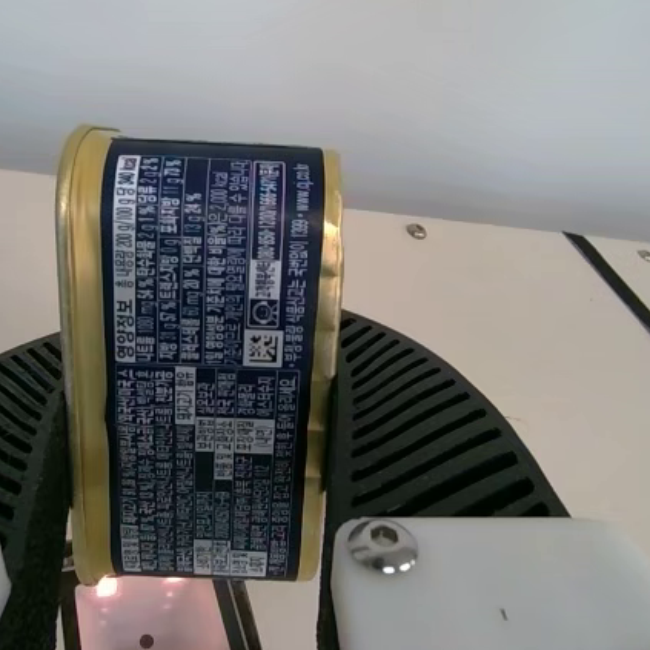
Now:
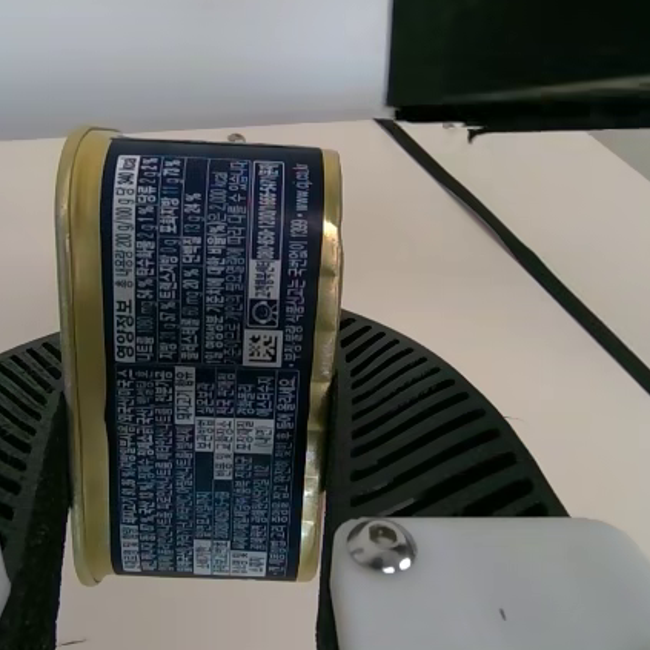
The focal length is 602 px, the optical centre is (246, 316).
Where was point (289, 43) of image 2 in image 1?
[491, 130]
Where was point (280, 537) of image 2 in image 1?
moved
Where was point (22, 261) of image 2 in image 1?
hidden
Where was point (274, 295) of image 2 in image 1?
moved
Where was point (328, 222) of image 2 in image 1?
moved
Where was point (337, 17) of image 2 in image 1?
[553, 110]
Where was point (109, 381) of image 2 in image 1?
moved
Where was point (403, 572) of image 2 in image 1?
on the gripper
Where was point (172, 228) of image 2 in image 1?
moved
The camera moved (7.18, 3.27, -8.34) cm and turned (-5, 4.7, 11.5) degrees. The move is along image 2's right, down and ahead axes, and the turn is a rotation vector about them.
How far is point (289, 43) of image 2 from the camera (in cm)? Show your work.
Same point in image 1: (491, 130)
Lens distortion: small
Corrected for the turn = (491, 130) rotated by (5, -4.7, -11.5) degrees = (396, 36)
Parallax in x = 396 - 289 = 107 px
Pixels from centre = 396 - 246 = 150 px
Depth = (focal length * move right - pixels from centre * move ahead) / parallax = (602 * 7.18 - 150 * (-8.34)) / 107 = (4322.36 - (-1251)) / 107 = 5573.36 / 107 = 52.1 cm
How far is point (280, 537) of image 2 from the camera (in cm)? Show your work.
Same point in image 1: it moved, so can't triangulate
Estimated depth ≈ 11.3 cm
